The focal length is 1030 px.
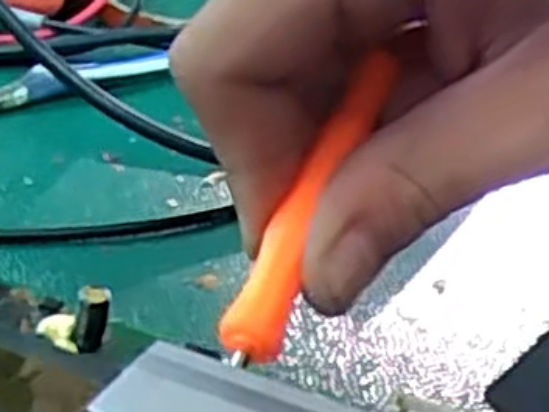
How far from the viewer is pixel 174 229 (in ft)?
0.879

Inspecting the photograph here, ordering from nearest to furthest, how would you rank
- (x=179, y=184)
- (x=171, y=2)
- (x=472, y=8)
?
1. (x=472, y=8)
2. (x=179, y=184)
3. (x=171, y=2)

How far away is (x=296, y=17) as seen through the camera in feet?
0.582

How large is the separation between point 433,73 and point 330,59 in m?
0.018

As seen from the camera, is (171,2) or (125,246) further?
(171,2)

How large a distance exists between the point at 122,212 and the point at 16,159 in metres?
0.042

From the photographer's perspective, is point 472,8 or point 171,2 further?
point 171,2

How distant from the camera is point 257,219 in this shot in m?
0.196

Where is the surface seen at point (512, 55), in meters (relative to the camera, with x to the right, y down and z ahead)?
(0.041, -0.026, 0.185)

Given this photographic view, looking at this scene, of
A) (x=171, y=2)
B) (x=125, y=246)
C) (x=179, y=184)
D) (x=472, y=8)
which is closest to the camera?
(x=472, y=8)

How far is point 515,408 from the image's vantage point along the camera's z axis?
15.0cm

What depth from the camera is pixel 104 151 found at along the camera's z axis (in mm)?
302

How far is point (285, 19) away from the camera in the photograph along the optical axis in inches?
6.98

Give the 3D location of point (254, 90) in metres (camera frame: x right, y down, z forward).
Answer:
(-0.004, -0.020, 0.183)

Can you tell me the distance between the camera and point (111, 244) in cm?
25.8

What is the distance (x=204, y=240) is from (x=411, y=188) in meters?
0.089

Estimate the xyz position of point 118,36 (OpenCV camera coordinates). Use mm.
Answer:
(-55, -60, 361)

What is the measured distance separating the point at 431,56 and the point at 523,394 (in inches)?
2.46

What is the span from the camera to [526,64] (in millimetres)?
185

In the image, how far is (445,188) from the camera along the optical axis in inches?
7.52

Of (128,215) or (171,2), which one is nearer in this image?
(128,215)
